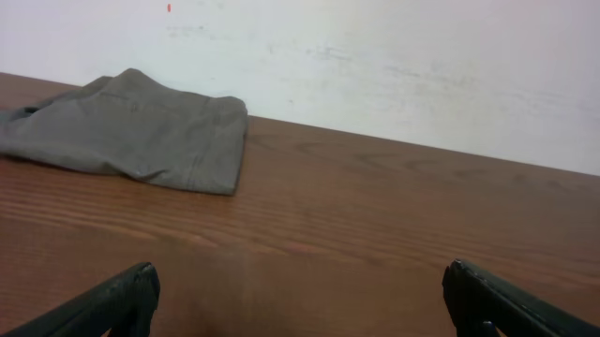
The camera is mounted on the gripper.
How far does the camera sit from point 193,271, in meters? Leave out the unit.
0.284
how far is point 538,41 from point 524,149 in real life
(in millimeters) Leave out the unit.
228
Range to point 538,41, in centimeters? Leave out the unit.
54.3
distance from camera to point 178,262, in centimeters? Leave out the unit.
28.8
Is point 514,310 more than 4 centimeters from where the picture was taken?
yes
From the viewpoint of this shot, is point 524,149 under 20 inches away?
no
